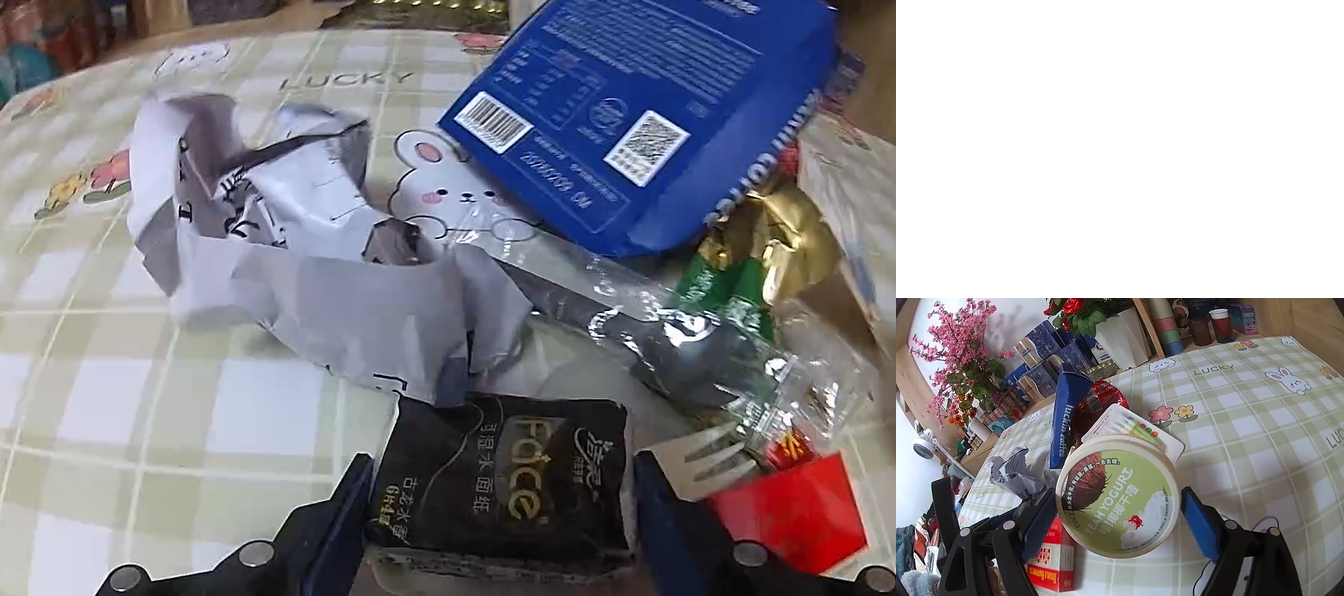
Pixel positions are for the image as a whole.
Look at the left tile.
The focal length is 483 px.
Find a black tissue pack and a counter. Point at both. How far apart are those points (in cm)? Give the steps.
Black tissue pack: at (501, 489), depth ≈ 10.7 cm
Counter: at (114, 442), depth ≈ 11.7 cm
Difference across the image ≈ 12.6 cm
Depth difference = 11.7 - 10.7 = 1.0 cm
Total distance = √(difference across the image² + depth difference²) = √(12.6² + 1.0²) = 12.6 cm
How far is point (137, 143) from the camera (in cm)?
8.7
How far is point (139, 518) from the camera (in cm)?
10.5
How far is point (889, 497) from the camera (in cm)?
14.5
